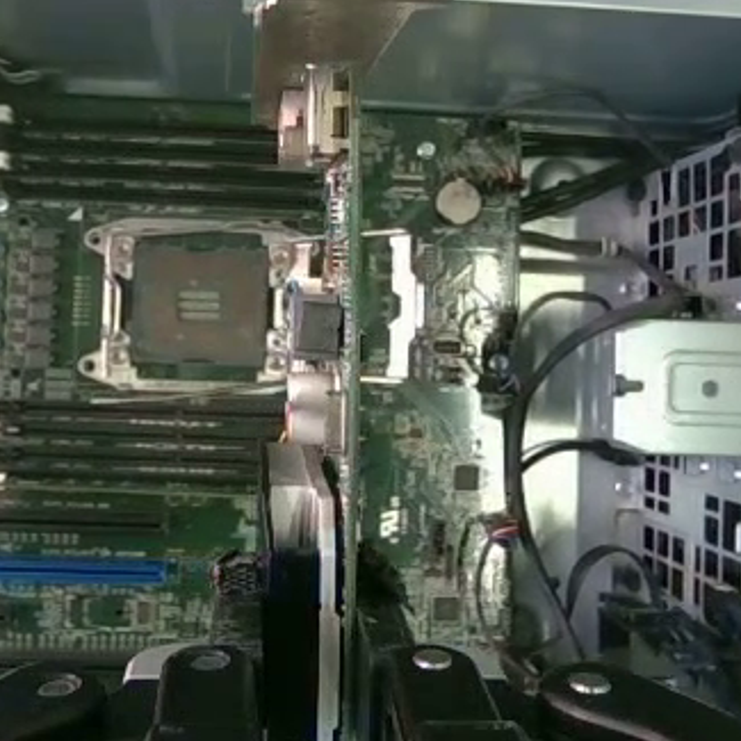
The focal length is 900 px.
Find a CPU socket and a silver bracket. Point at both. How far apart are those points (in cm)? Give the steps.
CPU socket: pixel (190, 286), depth ≈ 39.5 cm
Silver bracket: pixel (703, 388), depth ≈ 32.4 cm
Difference across the image ≈ 19.6 cm
Depth difference = 39.5 - 32.4 = 7.1 cm
Distance = sqrt(difference across the image^2 + depth difference^2) = sqrt(19.6^2 + 7.1^2) = 20.8 cm
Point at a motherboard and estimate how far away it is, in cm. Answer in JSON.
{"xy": [58, 322], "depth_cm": 39.3}
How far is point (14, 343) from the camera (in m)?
0.39
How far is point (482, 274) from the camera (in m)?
0.40
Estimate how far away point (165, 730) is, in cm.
8.8
